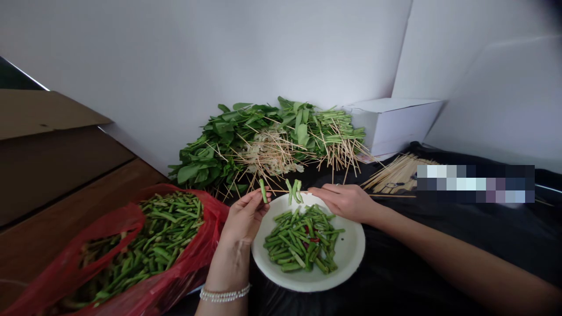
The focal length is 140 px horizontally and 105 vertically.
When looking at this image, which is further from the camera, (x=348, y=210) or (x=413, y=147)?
(x=413, y=147)

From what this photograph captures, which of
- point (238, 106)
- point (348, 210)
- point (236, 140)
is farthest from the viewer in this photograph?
point (236, 140)

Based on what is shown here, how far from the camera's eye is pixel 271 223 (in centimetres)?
33.2

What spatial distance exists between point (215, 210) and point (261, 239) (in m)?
0.13

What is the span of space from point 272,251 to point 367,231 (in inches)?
7.82

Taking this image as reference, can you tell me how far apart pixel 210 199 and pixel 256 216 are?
0.462 feet

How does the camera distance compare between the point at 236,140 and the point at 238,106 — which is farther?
the point at 236,140

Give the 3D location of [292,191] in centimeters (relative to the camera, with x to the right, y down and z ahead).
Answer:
(1.4, 8.7, 28.4)

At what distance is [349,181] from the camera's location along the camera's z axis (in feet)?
1.40

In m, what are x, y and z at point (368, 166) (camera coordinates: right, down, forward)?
(0.279, 0.031, 0.463)

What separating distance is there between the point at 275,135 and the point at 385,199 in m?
0.43

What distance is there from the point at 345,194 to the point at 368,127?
390 millimetres

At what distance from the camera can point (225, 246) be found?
213 mm

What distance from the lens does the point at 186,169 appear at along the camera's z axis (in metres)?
0.45

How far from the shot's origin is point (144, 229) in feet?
1.06

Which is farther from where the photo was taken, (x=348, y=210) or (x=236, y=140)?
(x=236, y=140)

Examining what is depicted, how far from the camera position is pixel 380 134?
18.09 inches

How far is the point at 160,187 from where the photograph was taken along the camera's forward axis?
1.313ft

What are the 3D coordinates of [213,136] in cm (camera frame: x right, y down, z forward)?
(-27.9, -11.9, 52.6)

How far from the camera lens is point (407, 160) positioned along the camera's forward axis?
46.0 centimetres

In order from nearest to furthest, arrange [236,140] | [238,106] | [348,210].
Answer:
1. [348,210]
2. [238,106]
3. [236,140]

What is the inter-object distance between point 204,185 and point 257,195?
29.1cm

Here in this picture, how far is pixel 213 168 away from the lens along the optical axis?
0.49m
